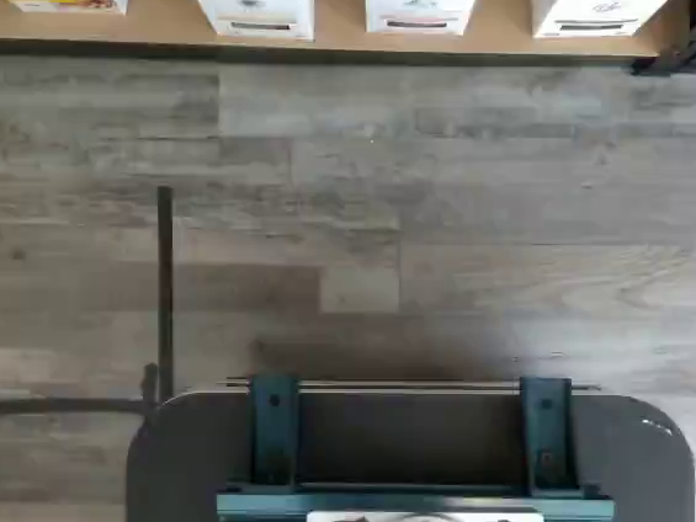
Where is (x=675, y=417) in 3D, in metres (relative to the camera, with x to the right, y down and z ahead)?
(0.429, 0.206, 0.970)

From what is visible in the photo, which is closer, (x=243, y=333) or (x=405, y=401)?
(x=405, y=401)

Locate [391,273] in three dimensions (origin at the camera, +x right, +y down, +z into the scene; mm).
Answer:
(58, 17, 989)

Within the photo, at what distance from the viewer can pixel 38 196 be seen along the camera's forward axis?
100.9 cm

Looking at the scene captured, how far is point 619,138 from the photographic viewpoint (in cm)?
98.9

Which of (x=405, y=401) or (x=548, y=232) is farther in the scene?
(x=548, y=232)

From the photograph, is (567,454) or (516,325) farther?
(516,325)

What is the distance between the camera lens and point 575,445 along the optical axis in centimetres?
64.8

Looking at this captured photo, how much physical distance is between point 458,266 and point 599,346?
0.695 feet

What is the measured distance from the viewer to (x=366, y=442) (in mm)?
669

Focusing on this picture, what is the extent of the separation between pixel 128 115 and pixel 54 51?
121mm

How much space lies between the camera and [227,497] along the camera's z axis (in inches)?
24.45

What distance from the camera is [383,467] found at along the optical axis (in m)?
0.669

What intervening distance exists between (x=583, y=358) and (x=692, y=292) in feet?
0.549

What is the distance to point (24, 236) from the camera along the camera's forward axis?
1.008 meters

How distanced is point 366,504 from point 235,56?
62.6 centimetres

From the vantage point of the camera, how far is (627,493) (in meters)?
0.682

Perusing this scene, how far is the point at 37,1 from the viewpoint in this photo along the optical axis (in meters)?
0.899

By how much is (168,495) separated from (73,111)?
0.573 metres

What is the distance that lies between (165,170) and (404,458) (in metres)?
0.540

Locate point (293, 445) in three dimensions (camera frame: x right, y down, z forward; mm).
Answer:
(-47, 159, 638)
